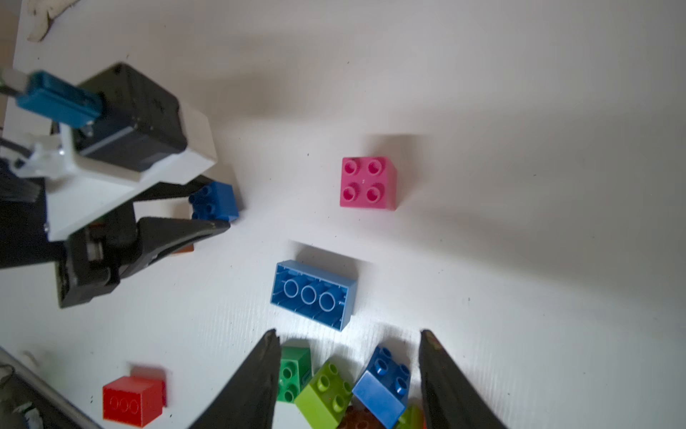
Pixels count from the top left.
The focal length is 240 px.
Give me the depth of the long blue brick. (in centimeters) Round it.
19

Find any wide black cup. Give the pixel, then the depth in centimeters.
not in frame

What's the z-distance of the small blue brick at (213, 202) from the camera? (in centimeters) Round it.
21

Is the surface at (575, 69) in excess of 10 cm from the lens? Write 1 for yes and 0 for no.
1

